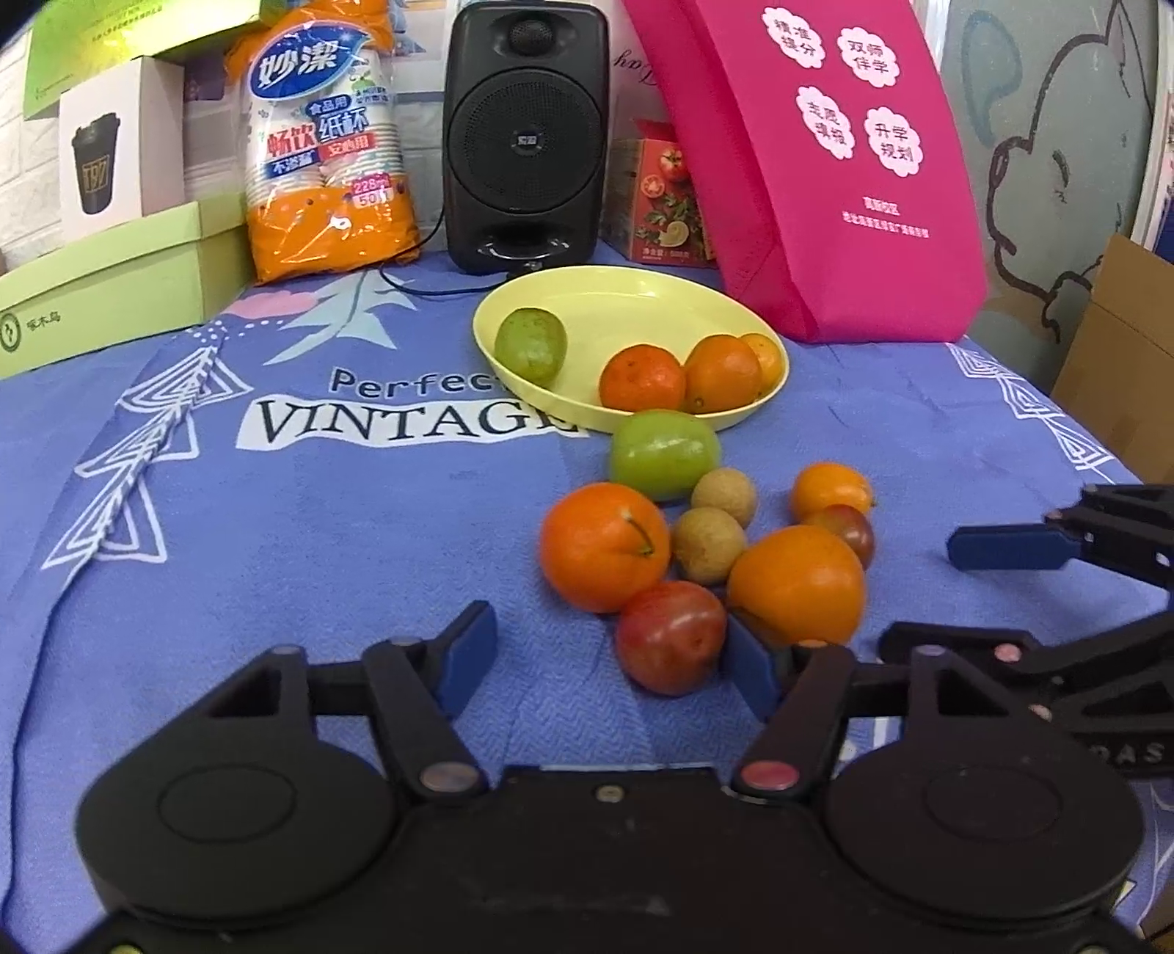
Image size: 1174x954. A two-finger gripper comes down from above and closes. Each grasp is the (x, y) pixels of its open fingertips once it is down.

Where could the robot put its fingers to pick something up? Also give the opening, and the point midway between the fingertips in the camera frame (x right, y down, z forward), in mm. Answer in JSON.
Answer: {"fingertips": [[478, 607], [740, 594]], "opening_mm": 82, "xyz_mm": [2, 36, 163]}

